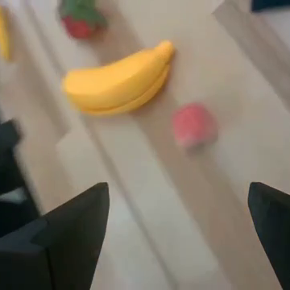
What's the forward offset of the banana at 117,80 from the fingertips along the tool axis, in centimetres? 8.2
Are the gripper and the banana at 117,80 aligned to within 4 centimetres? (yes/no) No
